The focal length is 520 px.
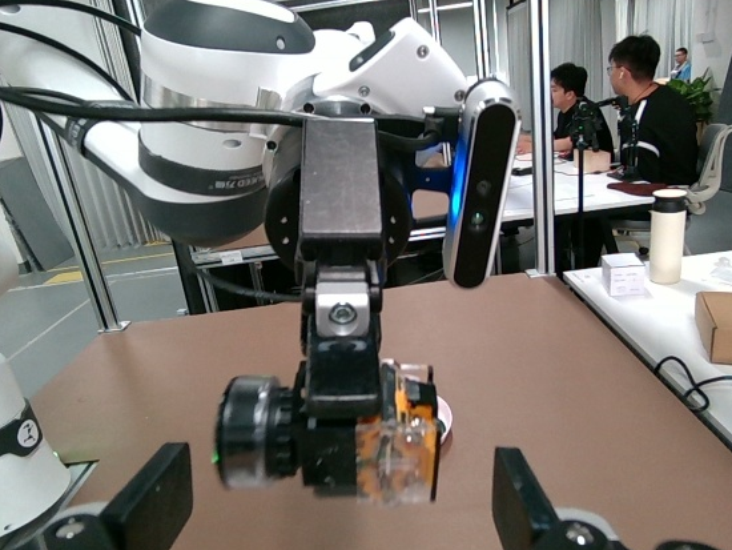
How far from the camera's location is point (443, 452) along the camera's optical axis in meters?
0.746

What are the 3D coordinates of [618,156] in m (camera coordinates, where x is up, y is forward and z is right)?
(0.608, 2.583, 1.294)

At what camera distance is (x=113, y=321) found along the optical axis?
1.370 m

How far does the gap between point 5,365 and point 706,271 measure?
1.413 m

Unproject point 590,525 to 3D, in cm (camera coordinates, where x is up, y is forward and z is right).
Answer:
(-5.2, 10.5, 4.6)

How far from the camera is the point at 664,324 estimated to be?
39.45 inches

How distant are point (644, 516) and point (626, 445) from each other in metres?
0.126

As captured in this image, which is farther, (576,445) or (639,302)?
(639,302)

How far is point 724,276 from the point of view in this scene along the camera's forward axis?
45.95 inches

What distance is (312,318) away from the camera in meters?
0.192

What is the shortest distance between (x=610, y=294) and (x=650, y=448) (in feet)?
1.754

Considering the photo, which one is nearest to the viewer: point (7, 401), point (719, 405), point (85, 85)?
point (85, 85)

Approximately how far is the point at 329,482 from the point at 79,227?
133.3cm

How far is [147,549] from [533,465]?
0.665 meters

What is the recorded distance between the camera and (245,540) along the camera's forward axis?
64.6 centimetres

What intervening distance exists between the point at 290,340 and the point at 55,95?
0.861 metres

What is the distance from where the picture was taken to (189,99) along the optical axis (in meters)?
0.290

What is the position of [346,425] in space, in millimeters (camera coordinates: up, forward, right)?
(-52, 178, -6)

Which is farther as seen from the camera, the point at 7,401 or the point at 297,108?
the point at 7,401

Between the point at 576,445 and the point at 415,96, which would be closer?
the point at 415,96

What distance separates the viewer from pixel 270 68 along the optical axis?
288 mm

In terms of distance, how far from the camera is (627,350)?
3.060ft

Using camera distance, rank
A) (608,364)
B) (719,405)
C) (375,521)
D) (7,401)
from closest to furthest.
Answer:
(375,521) < (7,401) < (719,405) < (608,364)
